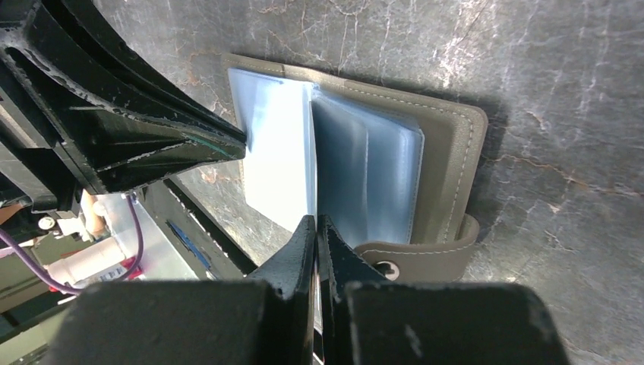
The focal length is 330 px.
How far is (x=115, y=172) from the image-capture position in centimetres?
18.2

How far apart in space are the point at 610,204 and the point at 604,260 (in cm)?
1.9

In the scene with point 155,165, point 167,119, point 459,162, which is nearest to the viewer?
point 459,162

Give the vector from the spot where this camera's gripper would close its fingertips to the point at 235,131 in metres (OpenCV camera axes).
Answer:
(-0.051, -0.049, 0.052)

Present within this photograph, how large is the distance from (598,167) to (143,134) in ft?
0.623

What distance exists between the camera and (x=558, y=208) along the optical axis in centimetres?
10.4

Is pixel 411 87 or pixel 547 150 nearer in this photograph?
pixel 547 150

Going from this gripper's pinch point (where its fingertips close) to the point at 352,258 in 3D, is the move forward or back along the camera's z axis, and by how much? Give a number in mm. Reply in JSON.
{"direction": "back", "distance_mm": 56}

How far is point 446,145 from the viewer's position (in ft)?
0.386

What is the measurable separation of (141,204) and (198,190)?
0.234 m

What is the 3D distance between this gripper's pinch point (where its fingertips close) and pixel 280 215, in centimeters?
7.2

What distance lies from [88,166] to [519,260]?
0.638 ft

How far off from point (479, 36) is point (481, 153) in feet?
0.126

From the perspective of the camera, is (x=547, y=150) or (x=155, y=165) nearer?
(x=547, y=150)

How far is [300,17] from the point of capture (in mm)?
149

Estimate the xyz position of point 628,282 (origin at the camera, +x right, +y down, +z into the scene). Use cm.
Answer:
(9.3, 3.0, 9.8)

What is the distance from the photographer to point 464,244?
0.119 metres

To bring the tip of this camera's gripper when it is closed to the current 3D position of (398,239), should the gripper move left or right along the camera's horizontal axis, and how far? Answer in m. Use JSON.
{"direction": "right", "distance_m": 0.034}

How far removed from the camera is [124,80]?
15.3cm

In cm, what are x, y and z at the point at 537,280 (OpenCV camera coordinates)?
(7.9, 3.5, 11.8)

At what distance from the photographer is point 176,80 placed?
0.265 metres

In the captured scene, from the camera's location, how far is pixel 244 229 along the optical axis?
280 mm

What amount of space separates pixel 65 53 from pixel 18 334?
621.1cm

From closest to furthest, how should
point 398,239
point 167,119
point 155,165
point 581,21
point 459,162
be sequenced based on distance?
point 581,21
point 459,162
point 398,239
point 167,119
point 155,165

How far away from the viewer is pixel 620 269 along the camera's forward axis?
9.8 centimetres

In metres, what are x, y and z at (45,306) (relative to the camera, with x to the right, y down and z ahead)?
(-3.935, 1.750, 4.658)

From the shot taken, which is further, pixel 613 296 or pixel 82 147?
pixel 82 147
